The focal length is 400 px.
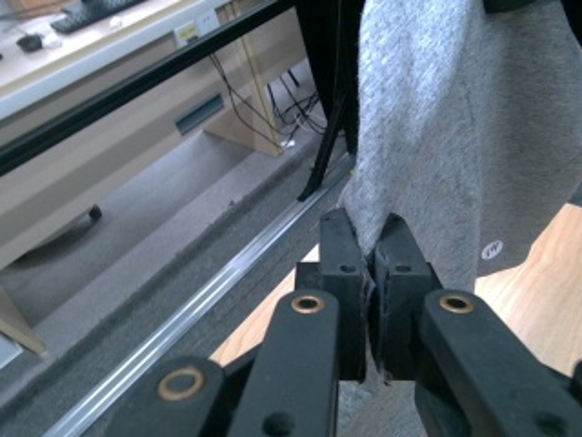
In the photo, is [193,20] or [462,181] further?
[193,20]

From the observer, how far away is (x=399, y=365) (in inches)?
3.28

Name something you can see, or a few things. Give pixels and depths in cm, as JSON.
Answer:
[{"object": "cloth", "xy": [468, 137], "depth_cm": 13.3}]

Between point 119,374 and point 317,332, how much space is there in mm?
1327

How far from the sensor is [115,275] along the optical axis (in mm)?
1501

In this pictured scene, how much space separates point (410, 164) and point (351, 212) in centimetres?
2.0

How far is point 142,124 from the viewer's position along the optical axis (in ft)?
4.343

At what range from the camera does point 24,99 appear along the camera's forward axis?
41.07 inches

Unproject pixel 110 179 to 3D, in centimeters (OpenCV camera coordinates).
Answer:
(-57.9, -12.6, 131.1)

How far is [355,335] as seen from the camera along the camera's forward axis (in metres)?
0.082

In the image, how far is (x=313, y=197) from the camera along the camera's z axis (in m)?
1.554

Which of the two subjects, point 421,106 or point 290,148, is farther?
point 290,148

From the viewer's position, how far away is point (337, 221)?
108 mm

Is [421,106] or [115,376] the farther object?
[115,376]

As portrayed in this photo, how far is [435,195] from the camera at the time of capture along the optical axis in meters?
0.139

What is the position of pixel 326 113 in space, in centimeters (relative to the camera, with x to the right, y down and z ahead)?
(15.1, -43.5, 163.6)

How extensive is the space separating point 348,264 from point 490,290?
1.482 feet

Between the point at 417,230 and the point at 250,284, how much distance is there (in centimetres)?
121.4
